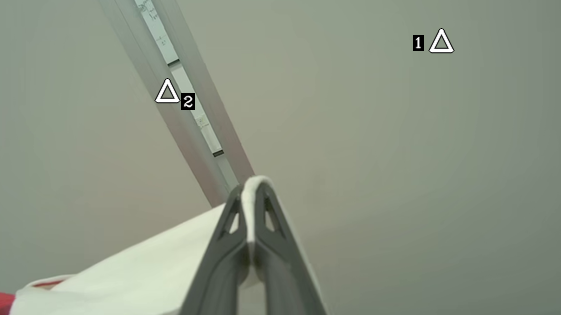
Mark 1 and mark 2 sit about 346 mm from each other.
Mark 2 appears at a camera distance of 401 mm.
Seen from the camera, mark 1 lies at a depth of 384 mm.
